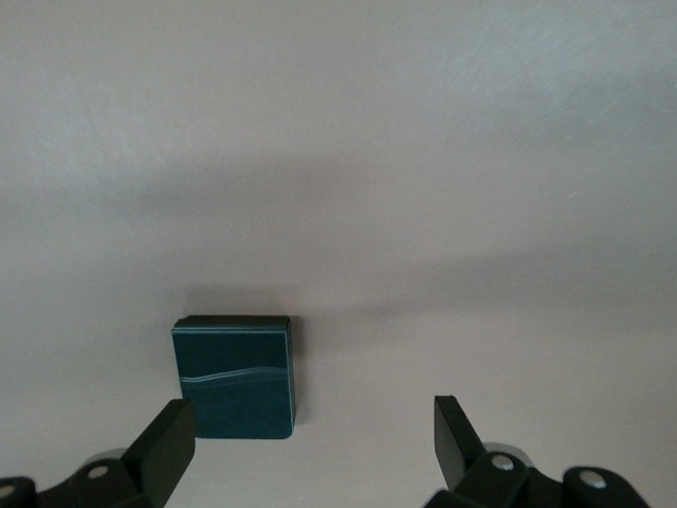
Roughly how much farther back than the spot at <514, 481> is the black phone @ <235, 377> (centimetres)? Leave out the unit.
Answer: 15.4
Estimate how far the black phone @ <235, 377> lies from the spot at <218, 486> in the physical scene. In centimetres, please. Leave out the unit.
Answer: 11.3
Say the depth of the spot at <132, 163>. In centimetres, please. Leave out the unit.
Answer: 23.2
dist the spot at <70, 333> to the spot at <185, 108> (centimetres)? Leave out the unit.
Answer: 16.7
Compared with the spot at <351, 58>, is the spot at <218, 486> closer to the camera?
Answer: no
Check which of the spot at <70, 333> and the spot at <185, 108> is farther from the camera.
Answer: spot at <70, 333>
Can you tell how far the spot at <353, 247> is from the camera (centimetres)? Leave out the unit.
Answer: 24.2
Length of the straight line joining the spot at <132, 163> and the spot at <353, 247> (centimetres)? Leave out the unit.
Answer: 13.5
